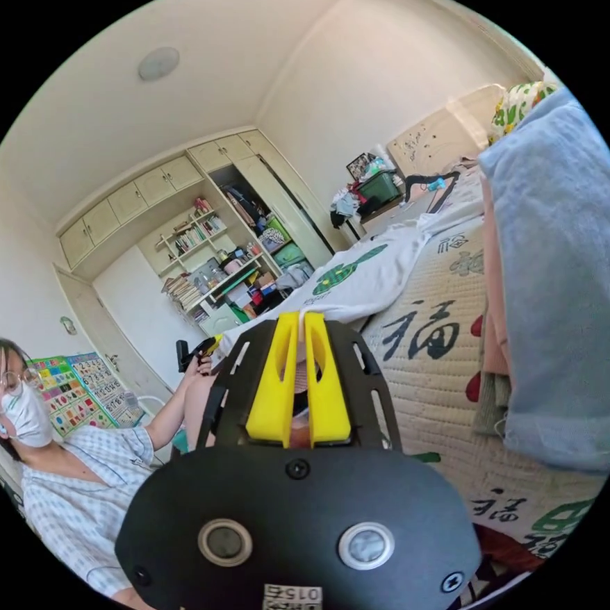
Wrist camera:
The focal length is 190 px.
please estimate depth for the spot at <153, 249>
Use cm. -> 234.3 centimetres
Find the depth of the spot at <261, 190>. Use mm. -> 2576 millimetres
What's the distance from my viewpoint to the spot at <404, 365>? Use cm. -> 18.4 centimetres
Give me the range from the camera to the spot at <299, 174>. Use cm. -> 283.0 centimetres
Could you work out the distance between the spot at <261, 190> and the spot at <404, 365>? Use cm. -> 305.8 centimetres
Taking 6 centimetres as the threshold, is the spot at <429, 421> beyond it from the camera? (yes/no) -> yes
